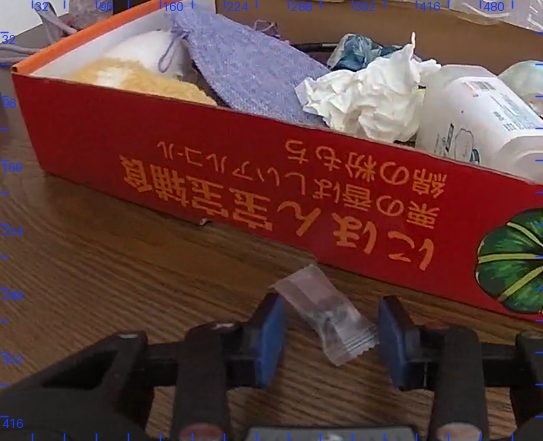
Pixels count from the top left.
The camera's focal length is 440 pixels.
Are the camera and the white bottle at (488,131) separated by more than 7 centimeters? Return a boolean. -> true
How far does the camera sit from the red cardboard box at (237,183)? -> approx. 18.2 centimeters
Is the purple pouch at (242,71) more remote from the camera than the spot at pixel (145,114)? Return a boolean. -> true
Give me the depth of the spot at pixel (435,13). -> approx. 29.2 centimeters
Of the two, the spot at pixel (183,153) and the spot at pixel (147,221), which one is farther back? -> the spot at pixel (147,221)
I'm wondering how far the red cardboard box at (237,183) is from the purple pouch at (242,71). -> approx. 12.3 centimeters
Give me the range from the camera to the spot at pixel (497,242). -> approx. 14.3 centimeters
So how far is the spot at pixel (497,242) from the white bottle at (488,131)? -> approx. 5.1 centimeters
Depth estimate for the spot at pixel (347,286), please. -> approx. 18.4 centimeters
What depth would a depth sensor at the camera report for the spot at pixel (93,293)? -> approx. 18.6 centimeters
